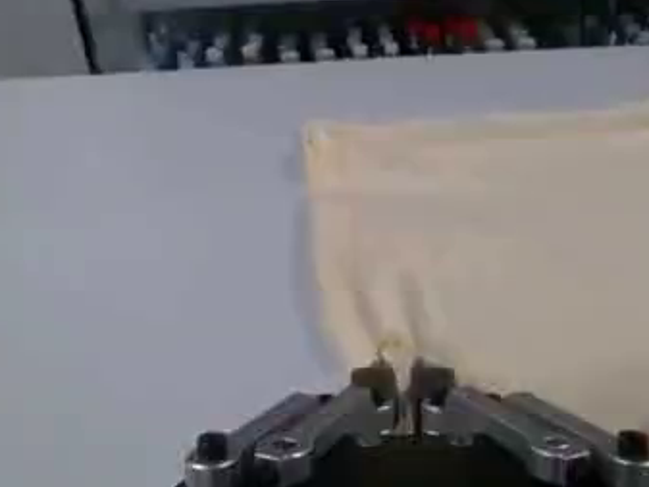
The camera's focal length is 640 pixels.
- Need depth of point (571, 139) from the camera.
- 16.3 in from the camera.
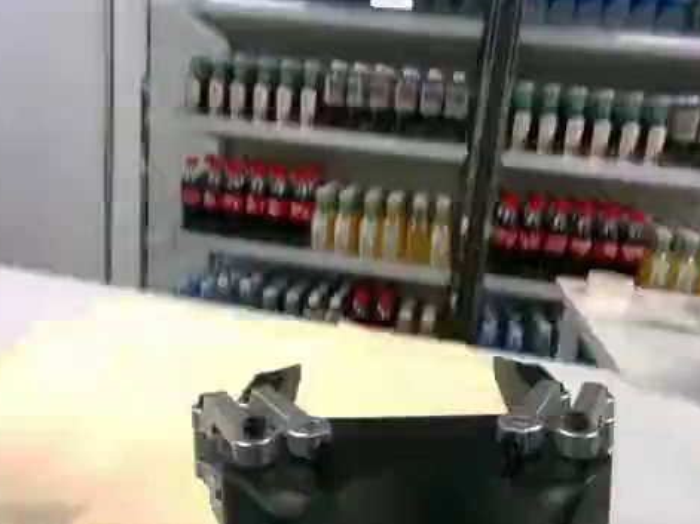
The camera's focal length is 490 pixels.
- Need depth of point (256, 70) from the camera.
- 57.1 in from the camera.
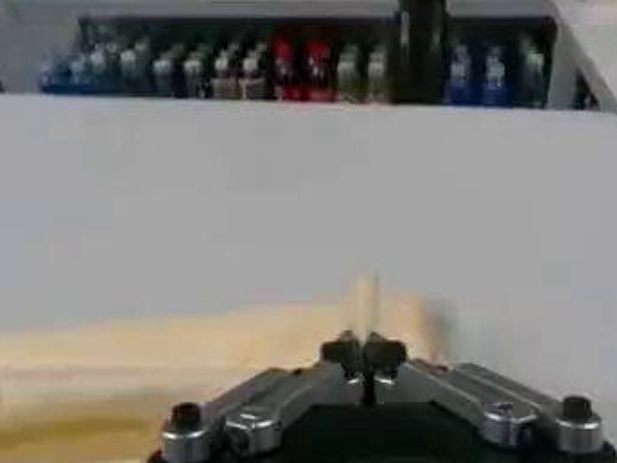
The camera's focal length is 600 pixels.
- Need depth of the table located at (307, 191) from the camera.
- 17.8 in from the camera.
